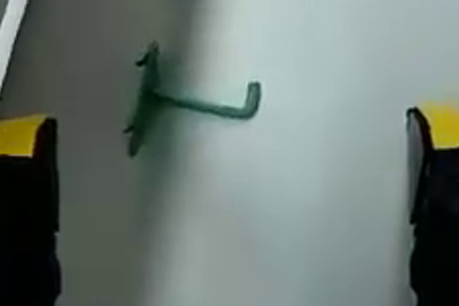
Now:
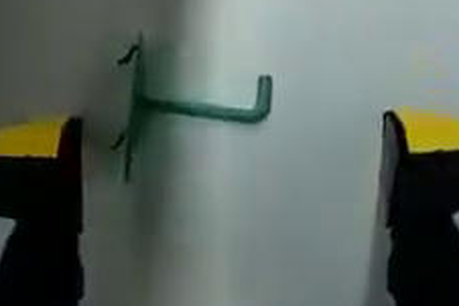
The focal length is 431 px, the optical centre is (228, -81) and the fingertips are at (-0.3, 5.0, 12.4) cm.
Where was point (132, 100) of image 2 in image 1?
[141, 95]
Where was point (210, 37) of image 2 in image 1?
[213, 49]
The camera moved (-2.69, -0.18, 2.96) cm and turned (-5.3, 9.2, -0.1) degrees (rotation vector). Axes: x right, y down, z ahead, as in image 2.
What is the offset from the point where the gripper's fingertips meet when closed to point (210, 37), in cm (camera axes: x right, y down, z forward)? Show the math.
Same point in image 1: (213, 49)
Lens distortion: small
Corrected for the turn = (213, 49) rotated by (5.3, -9.2, 0.1) degrees = (144, 8)
Disparity in x = 144 − 210 = -66 px
Pixels from centre = 144 − 228 = -84 px
Depth = (focal length × move right − pixels from centre × move ahead) ÷ disparity = (431 × (-2.69) − (-84) × 2.96) ÷ (-66) = (-1159.39 − (-248.64)) ÷ (-66) = -910.75 ÷ (-66) = 13.8 cm
Right of the camera = (x − centre x) × depth ÷ focal length = (210 − 228) × 13.8 ÷ 431 = -0.6 cm
Down from the camera = (y − centre y) × depth ÷ focal length = (37 − (-81)) × 13.8 ÷ 431 = 3.8 cm
From the fingertips = (right, down, depth) − fingertips = (-0.6, 3.8, 13.8) − (-0.3, 5.0, 12.4) = (-0.3, -1.2, 1.4) cm
Is that point where the fingertips would close? maybe
